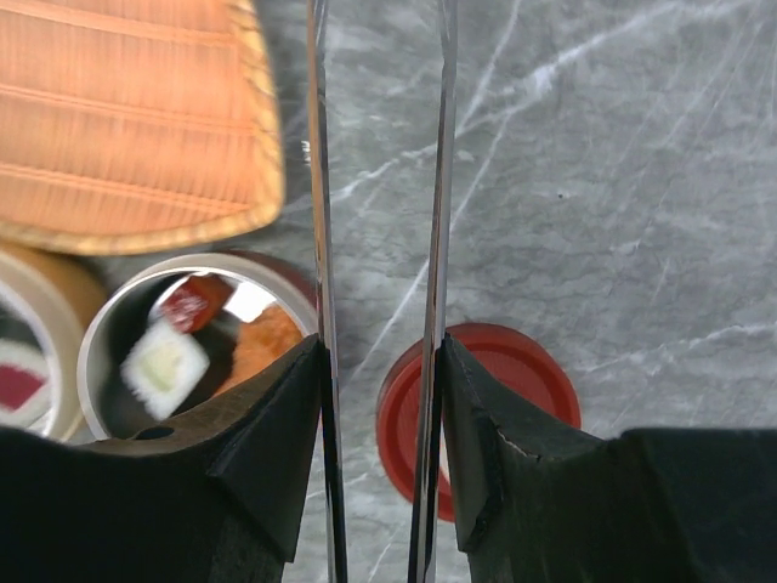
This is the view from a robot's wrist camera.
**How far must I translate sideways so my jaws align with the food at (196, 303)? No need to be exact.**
92 mm to the left.

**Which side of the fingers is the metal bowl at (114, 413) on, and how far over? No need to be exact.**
132 mm to the left.

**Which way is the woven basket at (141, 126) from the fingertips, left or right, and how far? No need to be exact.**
125 mm to the left.

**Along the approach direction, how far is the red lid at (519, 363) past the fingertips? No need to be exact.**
Approximately 57 mm.

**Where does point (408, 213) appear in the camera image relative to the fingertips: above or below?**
Above.

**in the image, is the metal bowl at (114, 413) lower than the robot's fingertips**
Yes.

